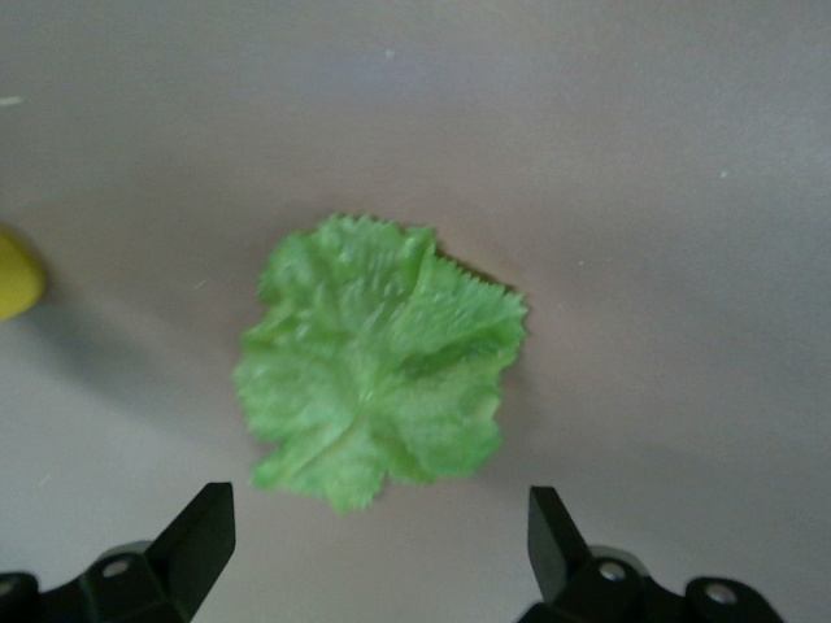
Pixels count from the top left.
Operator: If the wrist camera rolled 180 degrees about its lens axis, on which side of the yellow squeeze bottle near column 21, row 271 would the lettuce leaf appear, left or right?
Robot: left
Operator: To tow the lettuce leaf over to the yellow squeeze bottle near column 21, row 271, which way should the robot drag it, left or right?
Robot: left
